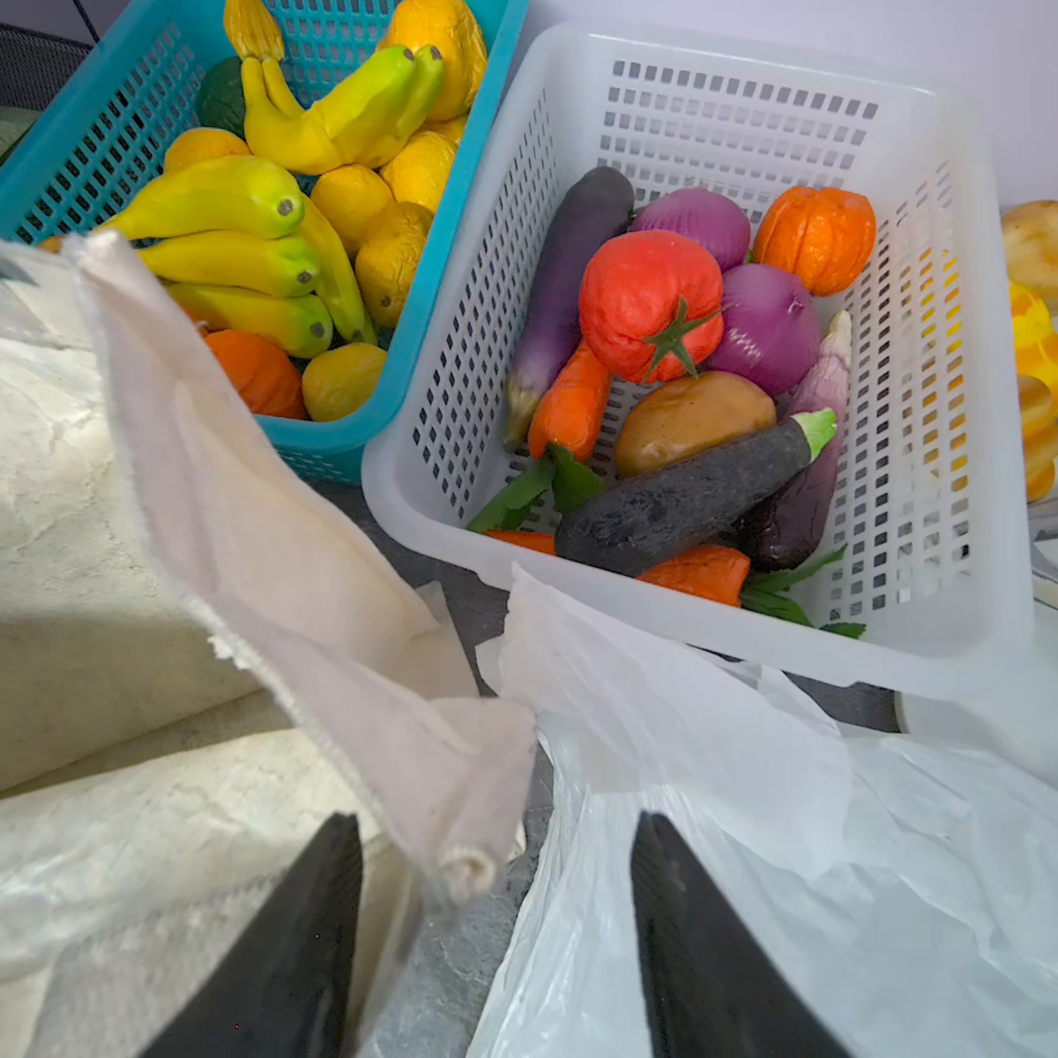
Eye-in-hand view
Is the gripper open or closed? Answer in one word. Open
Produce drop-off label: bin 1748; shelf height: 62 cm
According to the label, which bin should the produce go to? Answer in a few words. Bin 1748
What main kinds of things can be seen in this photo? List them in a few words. Baskets, toy fruit and vegetables, bags, gripper
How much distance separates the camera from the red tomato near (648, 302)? 295 mm.
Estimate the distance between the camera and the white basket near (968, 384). 274 mm.
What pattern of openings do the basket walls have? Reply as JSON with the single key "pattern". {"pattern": "grid of small rectangular holes"}
